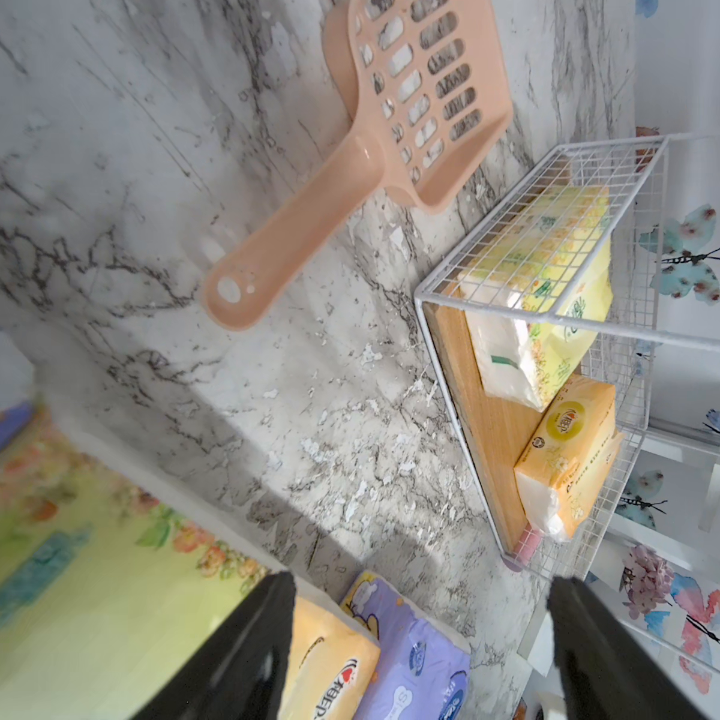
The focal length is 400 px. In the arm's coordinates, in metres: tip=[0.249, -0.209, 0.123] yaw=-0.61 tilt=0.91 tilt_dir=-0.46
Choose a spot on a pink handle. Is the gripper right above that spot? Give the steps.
Pink handle: at (245, 281)
Spot straight below the gripper: (202, 442)
Offset right in the image ~ 0.015 m
Offset up in the image ~ 0.058 m
Image right, in the arm's axes = (cos(yaw), sin(yaw)) = (cos(-0.61), sin(-0.61)) = (0.820, -0.573)
Image up, in the arm's axes = (-sin(yaw), cos(yaw)) = (0.573, 0.820)
Move = offset right * image right + offset up * image up = 0.015 * (0.820, -0.573) + 0.058 * (0.573, 0.820) = (0.046, 0.039) m
New position = tip + move = (0.249, -0.209) + (0.046, 0.039) = (0.295, -0.170) m
Length of the move = sqrt(0.046**2 + 0.039**2) = 0.060 m
Lined up (within 0.02 m)? 0.060 >= 0.02, so no
